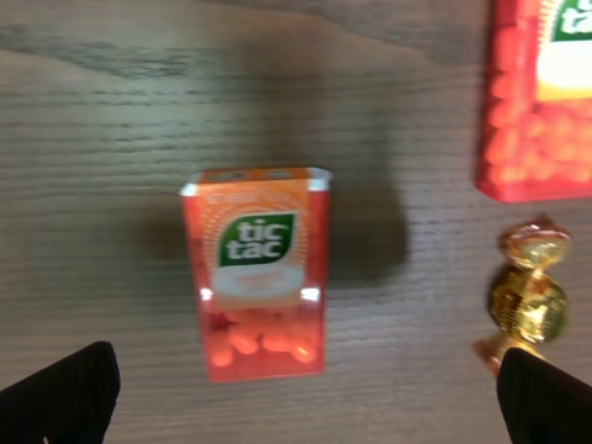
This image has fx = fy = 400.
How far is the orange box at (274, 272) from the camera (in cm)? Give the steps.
Physical size ~ 3.8 cm
Opposite edges: (193, 276), (326, 271)
Size in pixels = sqrt((326 - 193)**2 + (276 - 271)**2) = 133 px
Distance from the camera = focal length * physical size / size in pixels = 400 * 3.8 / 133 = 11.4 cm
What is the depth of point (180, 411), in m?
0.140
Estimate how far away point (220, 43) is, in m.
0.104
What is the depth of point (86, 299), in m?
0.123
